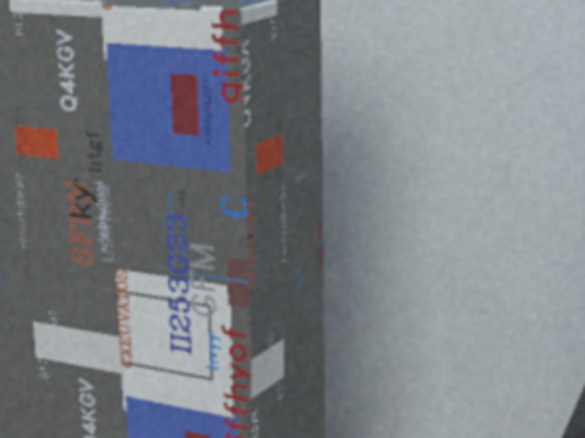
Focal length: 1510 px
Prompt: Please identify which of pixel 523,350 and pixel 163,431 is nearest the camera.
Response: Pixel 163,431.

Prompt: Give me the depth of the box seen at 85,354. No need to be exact.
Response: 521 mm.

Prompt: Give me the range from the camera to pixel 584,165. No need to be exact.
Response: 587 mm.

Prompt: Give me the depth of pixel 423,110. No need to be exact.
Response: 608 mm.

Prompt: Quick one: depth of pixel 392,55? No need to be exact.
Response: 607 mm.

Prompt: What's the z-distance of pixel 503,165 from the camera? No need to be exact.
Response: 600 mm.

